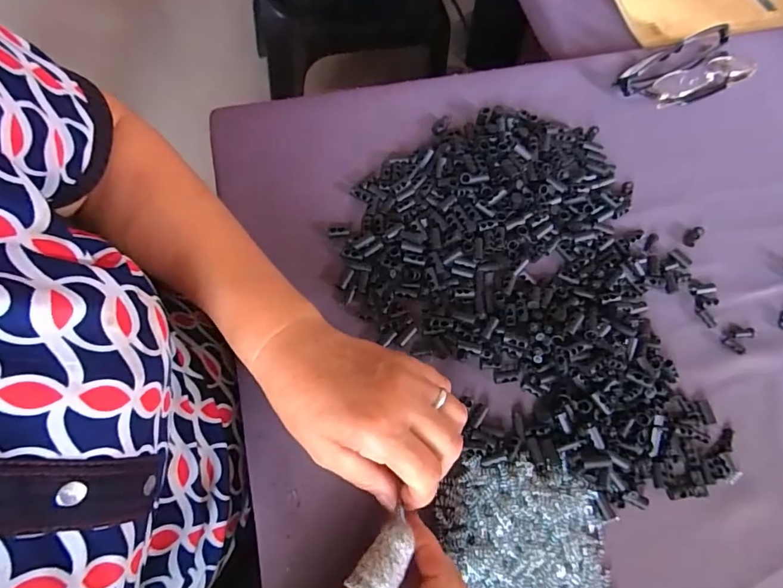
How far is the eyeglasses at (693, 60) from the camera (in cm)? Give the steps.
Opposite edges: (615, 85), (729, 34)
Actual size ≈ 12.3 cm
Size in the image = sqrt((729 - 615)^2 + (85 - 34)^2) = 125 px
Focal length ≈ 450 px
Distance = focal length * actual size / size in the image = 450 * 12.3 / 125 = 44.3 cm
